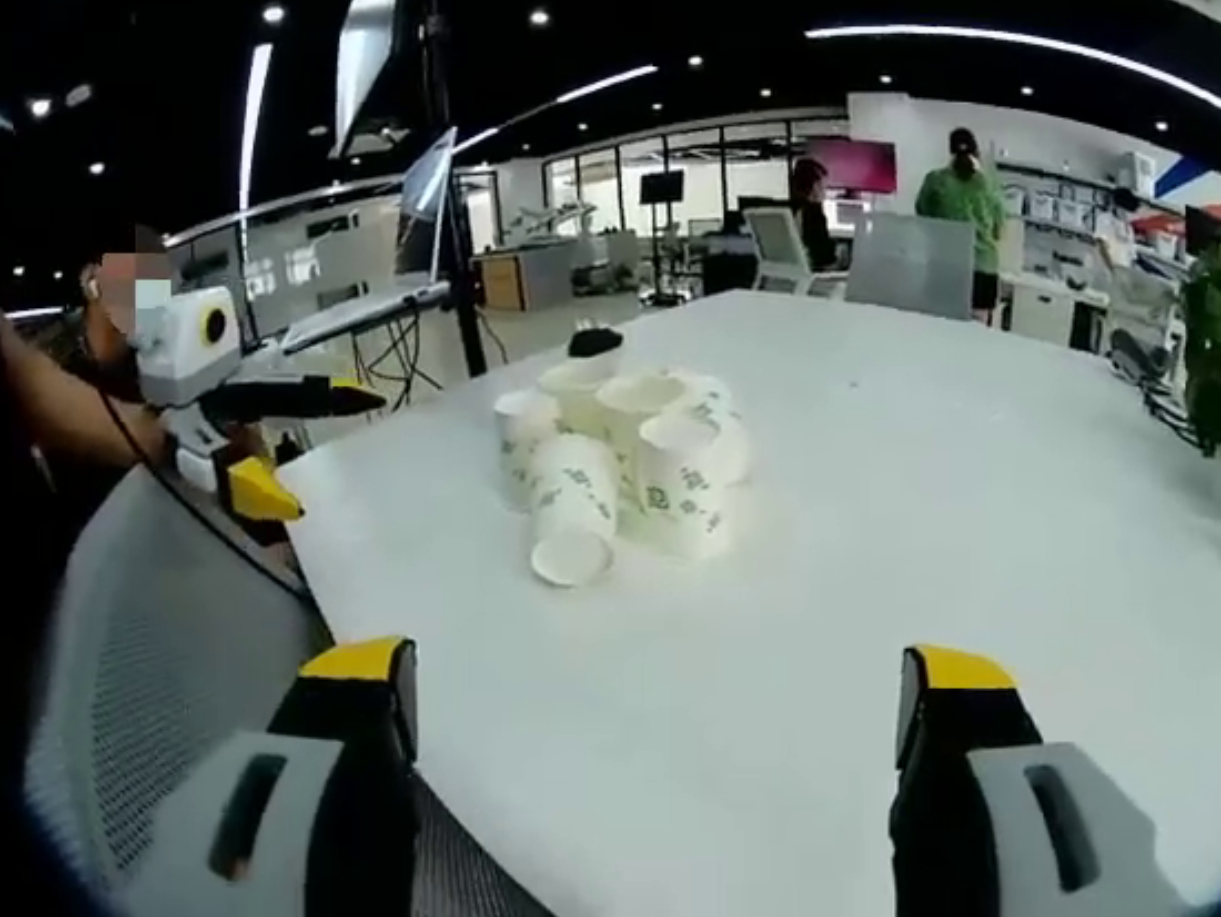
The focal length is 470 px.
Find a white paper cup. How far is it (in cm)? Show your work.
Pixel: (576, 469)
Opposite edges: (573, 436), (573, 582)
Span in the image = 582 - 436 = 146 px
Physical span: about 10.1 cm
Depth = focal length * physical span / span in the image = 470 * 10.1 / 146 = 32.5 cm
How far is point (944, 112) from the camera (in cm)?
328.1
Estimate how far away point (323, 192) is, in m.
4.167
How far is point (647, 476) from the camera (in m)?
0.301
